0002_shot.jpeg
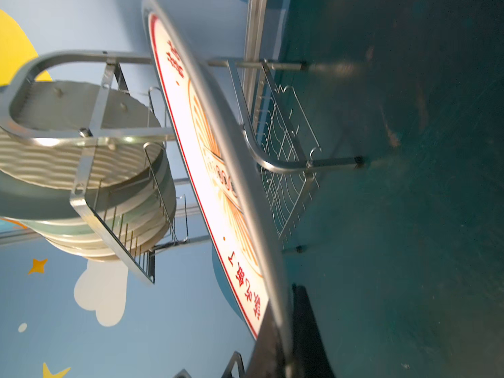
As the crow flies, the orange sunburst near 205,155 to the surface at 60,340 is 95 centimeters.
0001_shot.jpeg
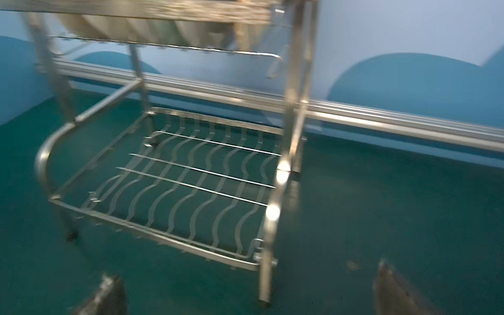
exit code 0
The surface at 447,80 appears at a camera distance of 49 centimeters.
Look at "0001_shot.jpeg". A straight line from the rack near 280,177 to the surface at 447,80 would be 39 centimeters long.
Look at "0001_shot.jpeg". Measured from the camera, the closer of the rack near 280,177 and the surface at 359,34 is the rack near 280,177.
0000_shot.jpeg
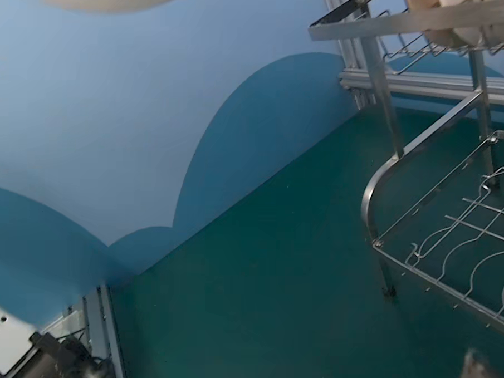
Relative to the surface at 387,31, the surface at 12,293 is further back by 49 centimeters.
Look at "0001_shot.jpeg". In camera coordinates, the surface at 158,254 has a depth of 41 centimeters.
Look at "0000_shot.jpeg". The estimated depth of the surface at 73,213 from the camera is 73 centimeters.
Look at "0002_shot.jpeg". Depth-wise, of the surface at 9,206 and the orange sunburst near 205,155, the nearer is the orange sunburst near 205,155.
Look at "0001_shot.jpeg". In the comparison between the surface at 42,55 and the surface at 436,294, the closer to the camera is the surface at 42,55.
